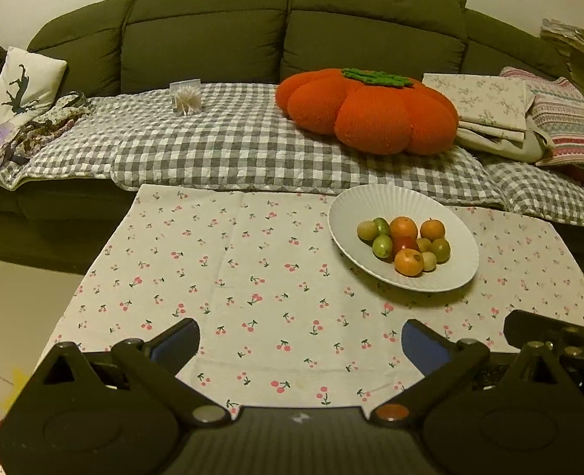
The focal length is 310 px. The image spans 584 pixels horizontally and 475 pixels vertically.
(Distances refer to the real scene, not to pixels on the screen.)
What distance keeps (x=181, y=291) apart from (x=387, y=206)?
1.030 feet

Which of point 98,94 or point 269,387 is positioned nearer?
point 269,387

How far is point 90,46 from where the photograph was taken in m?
0.809

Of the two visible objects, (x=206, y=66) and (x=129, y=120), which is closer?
(x=129, y=120)

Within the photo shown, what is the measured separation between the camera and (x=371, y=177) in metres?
0.504

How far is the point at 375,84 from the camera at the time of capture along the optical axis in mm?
515

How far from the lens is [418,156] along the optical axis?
0.537 m

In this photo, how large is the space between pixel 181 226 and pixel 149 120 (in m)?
0.332

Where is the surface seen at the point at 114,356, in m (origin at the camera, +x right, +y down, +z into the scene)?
(-0.056, 0.036, 0.081)

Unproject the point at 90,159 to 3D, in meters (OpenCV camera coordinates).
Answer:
(-0.404, -0.159, 0.517)

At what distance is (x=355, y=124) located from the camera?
0.465 meters

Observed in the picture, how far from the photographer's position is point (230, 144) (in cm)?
51.3

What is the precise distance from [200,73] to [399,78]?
63.6 centimetres

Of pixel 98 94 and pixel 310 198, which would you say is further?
pixel 98 94

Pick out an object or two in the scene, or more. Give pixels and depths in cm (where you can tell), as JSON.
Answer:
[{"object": "cherry-print tablecloth", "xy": [237, 285], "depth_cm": 36.2}, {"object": "grey checked blanket", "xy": [228, 141], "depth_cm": 51.6}, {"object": "white pillow", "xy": [24, 84]}, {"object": "dark green sofa", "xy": [287, 24], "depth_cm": 84.3}, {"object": "orange pumpkin cushion", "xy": [368, 108], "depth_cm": 46.4}, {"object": "white ribbed plate", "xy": [437, 213], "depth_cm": 43.9}]

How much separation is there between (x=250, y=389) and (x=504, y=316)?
32.4cm

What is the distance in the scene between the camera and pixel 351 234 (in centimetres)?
39.8

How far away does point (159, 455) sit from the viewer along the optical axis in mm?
43
